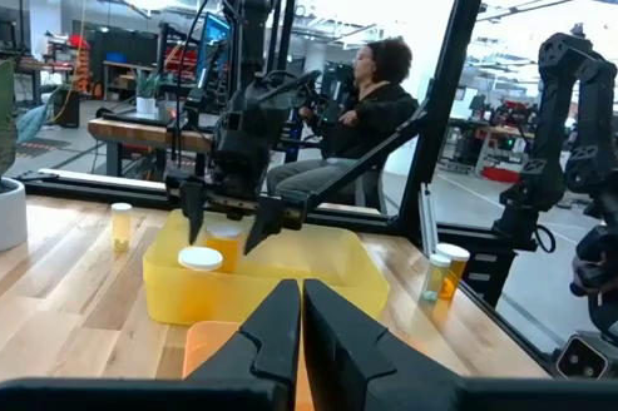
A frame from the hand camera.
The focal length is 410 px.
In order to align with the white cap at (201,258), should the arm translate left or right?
left
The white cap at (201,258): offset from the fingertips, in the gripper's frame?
left: 0.082 m, down: 0.118 m and forward: 0.290 m
